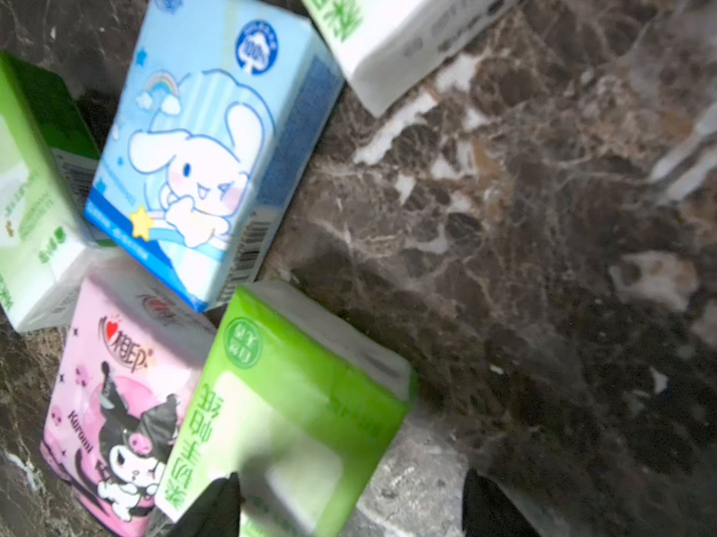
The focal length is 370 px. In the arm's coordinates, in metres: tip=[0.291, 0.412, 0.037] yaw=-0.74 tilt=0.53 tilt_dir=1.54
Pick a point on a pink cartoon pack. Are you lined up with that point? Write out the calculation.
Pink cartoon pack: at (137, 339)
Spot straight below the gripper: (348, 491)
Offset right in the picture ≈ -0.061 m
Offset up in the picture ≈ 0.034 m
Picture right, in the arm's axes = (cos(yaw), sin(yaw)) = (cos(-0.74), sin(-0.74)) = (0.738, -0.674)
Picture up, in the arm's axes = (-sin(yaw), cos(yaw)) = (0.674, 0.738)
Move = offset right × picture right + offset up × picture up = -0.061 × (0.738, -0.674) + 0.034 × (0.674, 0.738) = (-0.022, 0.066) m
New position = tip + move = (0.291, 0.412) + (-0.022, 0.066) = (0.269, 0.478) m
Distance to move = √((-0.022)² + 0.066²) = 0.070 m
Lined up (within 0.02 m)? 0.070 ≥ 0.02, so no
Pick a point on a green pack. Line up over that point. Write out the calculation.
Green pack: at (302, 401)
Spot straight below the gripper: (348, 491)
Offset right in the picture ≈ -0.007 m
Offset up in the picture ≈ 0.025 m
Picture right, in the arm's axes = (cos(yaw), sin(yaw)) = (cos(-0.74), sin(-0.74)) = (0.738, -0.674)
Picture up, in the arm's axes = (-sin(yaw), cos(yaw)) = (0.674, 0.738)
Move = offset right × picture right + offset up × picture up = -0.007 × (0.738, -0.674) + 0.025 × (0.674, 0.738) = (0.012, 0.023) m
New position = tip + move = (0.291, 0.412) + (0.012, 0.023) = (0.303, 0.435) m
Distance to move = √(0.012² + 0.023²) = 0.026 m
Lined up before the move (within 0.02 m)? 0.026 ≥ 0.02, so no
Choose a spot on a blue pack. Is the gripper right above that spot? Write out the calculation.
Blue pack: at (232, 84)
Spot straight below the gripper: (348, 491)
Offset right in the picture ≈ -0.026 m
Offset up in the picture ≈ 0.094 m
Picture right, in the arm's axes = (cos(yaw), sin(yaw)) = (cos(-0.74), sin(-0.74)) = (0.738, -0.674)
Picture up, in the arm's axes = (-sin(yaw), cos(yaw)) = (0.674, 0.738)
Move = offset right × picture right + offset up × picture up = -0.026 × (0.738, -0.674) + 0.094 × (0.674, 0.738) = (0.044, 0.087) m
New position = tip + move = (0.291, 0.412) + (0.044, 0.087) = (0.335, 0.499) m
Distance to move = √(0.044² + 0.087²) = 0.097 m
Lined up (within 0.02 m)? 0.097 ≥ 0.02, so no
